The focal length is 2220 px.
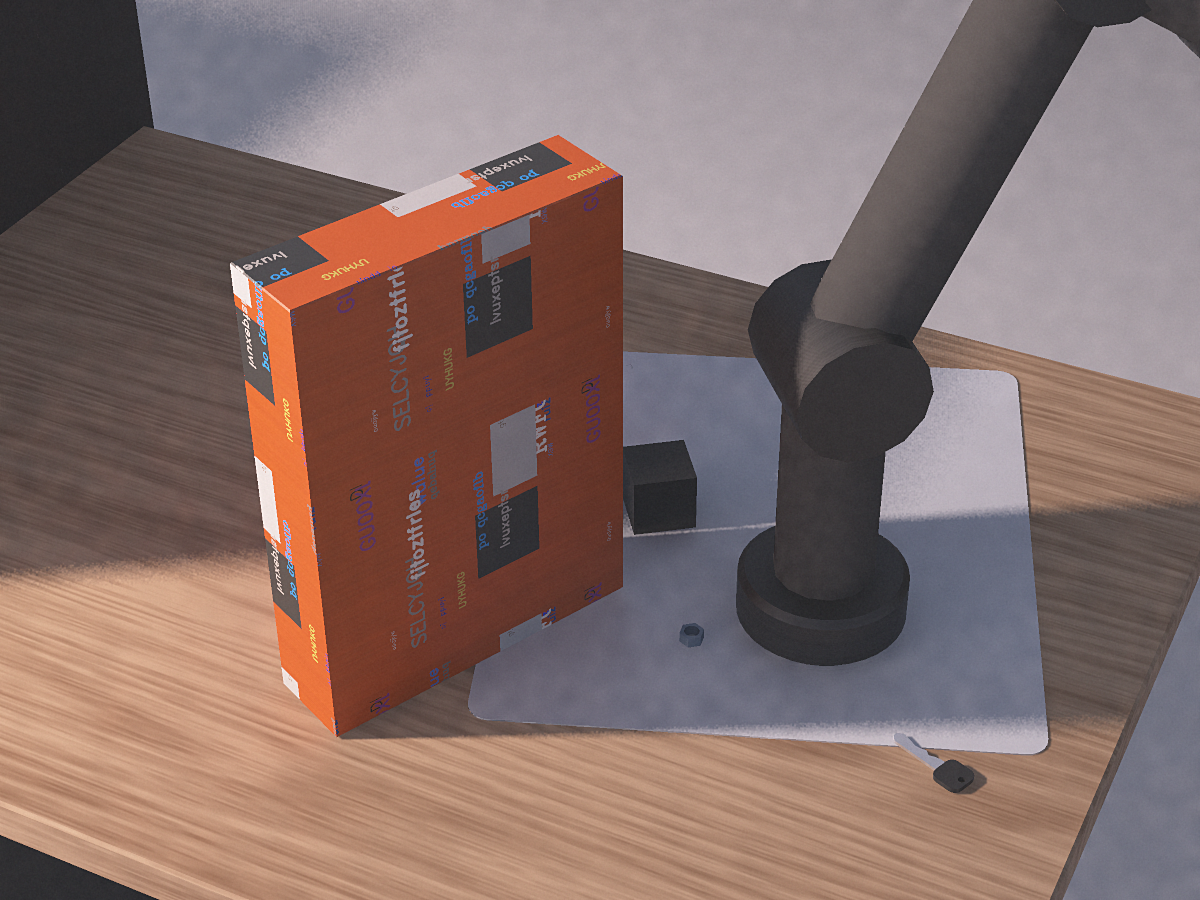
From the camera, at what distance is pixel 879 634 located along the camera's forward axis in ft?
4.130

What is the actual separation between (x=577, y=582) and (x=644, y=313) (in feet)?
1.046

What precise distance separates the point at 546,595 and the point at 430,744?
0.116 meters

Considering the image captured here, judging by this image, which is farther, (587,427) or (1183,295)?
(1183,295)

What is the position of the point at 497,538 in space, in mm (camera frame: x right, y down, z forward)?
(-57, 49, 1226)

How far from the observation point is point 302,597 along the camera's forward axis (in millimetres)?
1181

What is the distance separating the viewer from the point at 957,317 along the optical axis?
3.182 meters

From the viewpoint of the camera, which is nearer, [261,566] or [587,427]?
[587,427]

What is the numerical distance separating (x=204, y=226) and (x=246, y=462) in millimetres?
295

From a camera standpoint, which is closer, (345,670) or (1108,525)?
(345,670)

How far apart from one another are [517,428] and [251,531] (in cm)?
25.2

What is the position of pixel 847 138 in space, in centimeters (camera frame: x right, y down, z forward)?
(40.1, -50.5, 359.3)

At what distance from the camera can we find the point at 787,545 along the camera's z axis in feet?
4.100

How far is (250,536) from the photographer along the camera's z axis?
1.363 metres

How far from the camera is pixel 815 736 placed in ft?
4.008

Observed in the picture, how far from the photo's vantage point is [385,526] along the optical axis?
3.820ft

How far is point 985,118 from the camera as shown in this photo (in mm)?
1091
